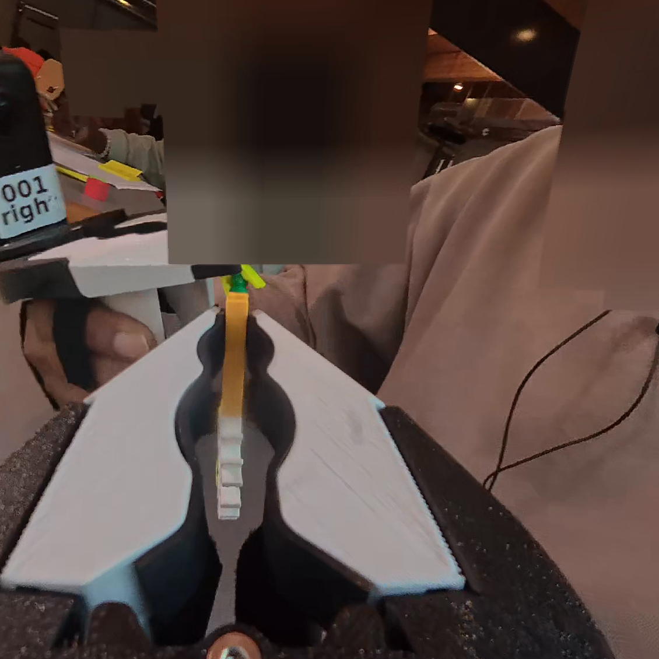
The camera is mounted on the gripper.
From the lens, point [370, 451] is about 9 cm away.
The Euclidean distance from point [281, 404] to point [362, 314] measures 31 cm.
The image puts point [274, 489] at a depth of 8 cm.
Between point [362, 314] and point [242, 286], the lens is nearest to point [242, 286].
